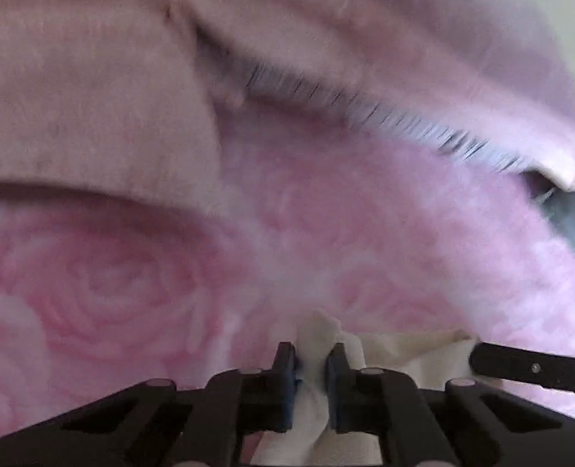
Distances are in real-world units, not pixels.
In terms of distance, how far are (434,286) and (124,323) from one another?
0.756ft

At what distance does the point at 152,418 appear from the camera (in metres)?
0.073

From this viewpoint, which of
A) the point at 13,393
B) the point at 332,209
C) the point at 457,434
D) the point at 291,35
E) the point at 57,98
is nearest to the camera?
the point at 457,434

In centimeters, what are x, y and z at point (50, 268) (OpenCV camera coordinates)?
(-10.5, 1.4, 16.3)

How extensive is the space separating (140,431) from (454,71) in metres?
0.374

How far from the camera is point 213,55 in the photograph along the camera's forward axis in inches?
9.05

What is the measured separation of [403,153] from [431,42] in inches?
5.85

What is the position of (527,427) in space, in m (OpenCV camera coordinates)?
(0.049, 0.039, 0.068)

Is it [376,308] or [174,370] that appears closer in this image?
[174,370]

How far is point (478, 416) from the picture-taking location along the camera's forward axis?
7.0cm

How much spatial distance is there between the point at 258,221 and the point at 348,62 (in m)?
0.136

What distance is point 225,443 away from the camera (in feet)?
0.217

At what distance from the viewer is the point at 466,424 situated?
0.073 metres

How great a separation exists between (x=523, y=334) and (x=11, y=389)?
388 mm

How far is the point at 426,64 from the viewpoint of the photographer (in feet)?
1.046

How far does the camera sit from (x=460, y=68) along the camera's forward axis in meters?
0.341

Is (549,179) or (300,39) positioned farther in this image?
(549,179)

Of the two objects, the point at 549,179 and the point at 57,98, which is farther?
the point at 549,179

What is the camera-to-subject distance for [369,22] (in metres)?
0.262

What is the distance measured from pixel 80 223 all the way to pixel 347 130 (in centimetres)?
27.7

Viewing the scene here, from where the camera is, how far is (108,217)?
195 millimetres

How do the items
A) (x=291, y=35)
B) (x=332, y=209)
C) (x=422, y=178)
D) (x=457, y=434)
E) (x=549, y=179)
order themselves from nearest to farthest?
(x=457, y=434), (x=291, y=35), (x=332, y=209), (x=422, y=178), (x=549, y=179)

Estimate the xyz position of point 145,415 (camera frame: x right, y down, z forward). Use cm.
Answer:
(-2.9, 3.6, 7.4)
